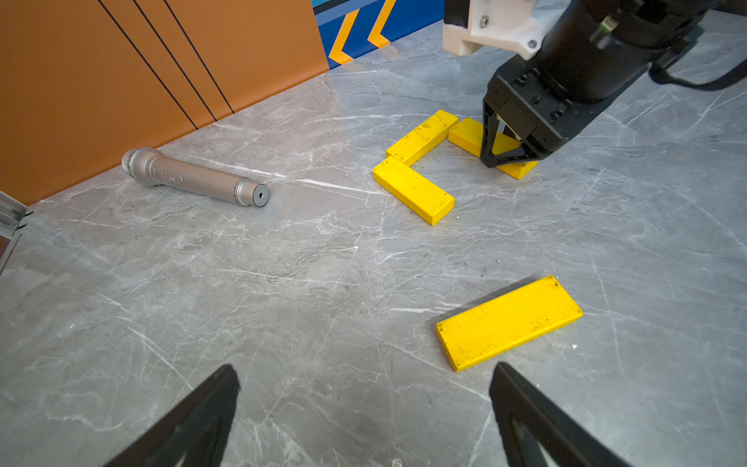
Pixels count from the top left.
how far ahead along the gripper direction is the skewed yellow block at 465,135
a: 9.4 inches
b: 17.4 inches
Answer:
a
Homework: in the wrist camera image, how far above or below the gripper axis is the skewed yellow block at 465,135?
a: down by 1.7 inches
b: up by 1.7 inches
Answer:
b
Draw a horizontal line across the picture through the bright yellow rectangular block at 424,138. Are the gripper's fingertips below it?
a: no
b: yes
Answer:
b
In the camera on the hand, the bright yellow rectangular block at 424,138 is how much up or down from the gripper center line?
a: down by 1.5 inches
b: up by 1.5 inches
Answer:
b
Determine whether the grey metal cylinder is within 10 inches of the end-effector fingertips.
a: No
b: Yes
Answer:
a
